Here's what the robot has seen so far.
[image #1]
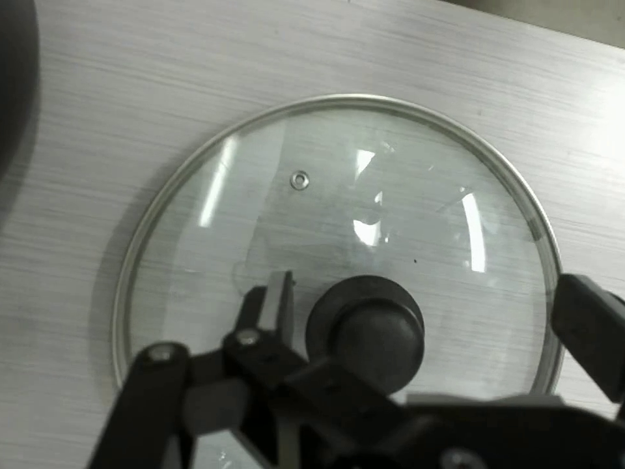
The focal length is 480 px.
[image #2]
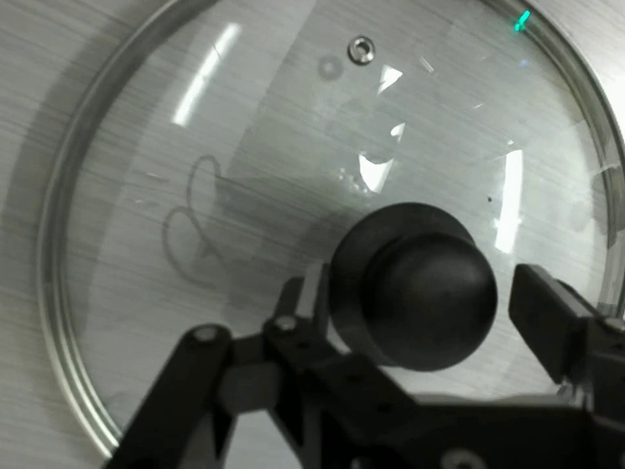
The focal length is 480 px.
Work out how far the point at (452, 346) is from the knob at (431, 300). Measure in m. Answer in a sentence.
The point at (452, 346) and the knob at (431, 300) sit about 0.016 m from each other.
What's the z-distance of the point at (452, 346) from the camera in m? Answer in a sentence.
The depth at the point at (452, 346) is 0.148 m.
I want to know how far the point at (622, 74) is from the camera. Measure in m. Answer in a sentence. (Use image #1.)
Seen from the camera, the point at (622, 74) lies at a depth of 0.273 m.
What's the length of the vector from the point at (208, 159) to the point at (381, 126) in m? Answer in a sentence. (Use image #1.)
In the real scene, the point at (208, 159) and the point at (381, 126) are separated by 0.094 m, point to point.
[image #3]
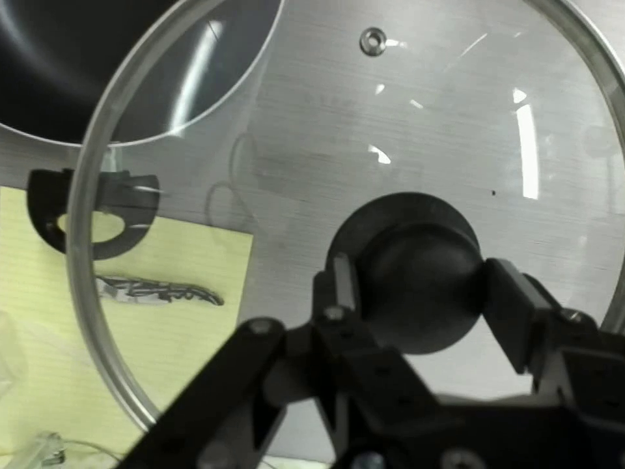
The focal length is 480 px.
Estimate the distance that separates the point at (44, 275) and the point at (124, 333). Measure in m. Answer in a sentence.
The distance from the point at (44, 275) to the point at (124, 333) is 0.085 m.
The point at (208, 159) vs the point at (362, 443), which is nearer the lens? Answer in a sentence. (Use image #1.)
The point at (208, 159) and the point at (362, 443) differ in depth, and the closer of them is the point at (362, 443).
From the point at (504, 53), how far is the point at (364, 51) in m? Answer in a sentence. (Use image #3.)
Between the point at (504, 53) and the point at (364, 51), the distance is 0.115 m.
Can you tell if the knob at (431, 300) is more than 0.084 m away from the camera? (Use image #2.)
Yes.
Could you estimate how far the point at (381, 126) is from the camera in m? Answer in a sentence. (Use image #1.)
The camera's distance to the point at (381, 126) comes out to 0.259 m.
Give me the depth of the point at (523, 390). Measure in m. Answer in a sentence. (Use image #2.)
The camera sees the point at (523, 390) at a depth of 0.223 m.
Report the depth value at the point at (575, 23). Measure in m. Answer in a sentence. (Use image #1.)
The camera is separated from the point at (575, 23) by 0.285 m.
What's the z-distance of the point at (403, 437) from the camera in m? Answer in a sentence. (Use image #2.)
The z-distance from the camera to the point at (403, 437) is 0.078 m.
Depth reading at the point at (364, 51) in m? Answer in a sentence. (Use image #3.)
The camera is separated from the point at (364, 51) by 0.388 m.
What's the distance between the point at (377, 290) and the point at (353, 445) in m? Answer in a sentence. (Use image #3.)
Measured point to point, the point at (377, 290) and the point at (353, 445) are 0.069 m apart.
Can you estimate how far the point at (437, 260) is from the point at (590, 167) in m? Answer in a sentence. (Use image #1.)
distance from the point at (590, 167) to the point at (437, 260) is roughly 0.107 m
